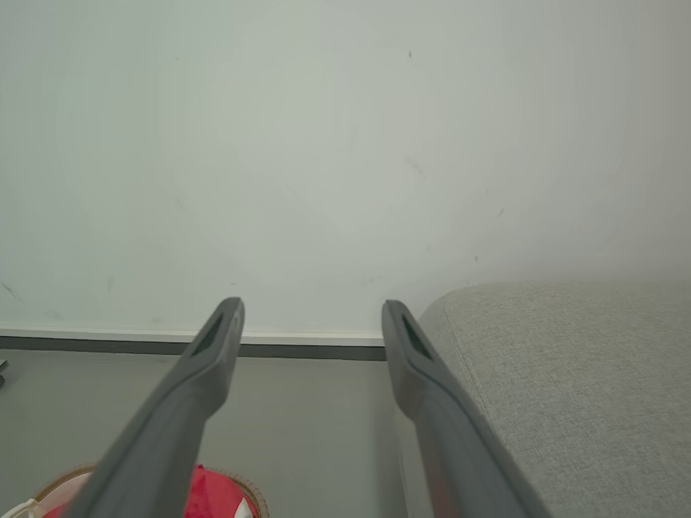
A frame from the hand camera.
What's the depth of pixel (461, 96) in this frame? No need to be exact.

Pixel (461, 96) is at a depth of 571 mm.

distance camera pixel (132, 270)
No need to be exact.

The camera is separated from pixel (132, 270) by 712 mm.

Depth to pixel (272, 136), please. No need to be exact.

In camera coordinates, pixel (272, 136) has a depth of 598 mm.

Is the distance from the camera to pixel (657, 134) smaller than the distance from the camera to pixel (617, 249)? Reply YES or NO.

YES.

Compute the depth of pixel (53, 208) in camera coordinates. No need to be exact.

Seen from the camera, pixel (53, 208) lies at a depth of 653 mm.

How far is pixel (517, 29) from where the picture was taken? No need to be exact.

The camera is separated from pixel (517, 29) by 532 mm.

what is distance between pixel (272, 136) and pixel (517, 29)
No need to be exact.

A straight line from pixel (272, 136) to pixel (517, 29) would be 390 mm long.

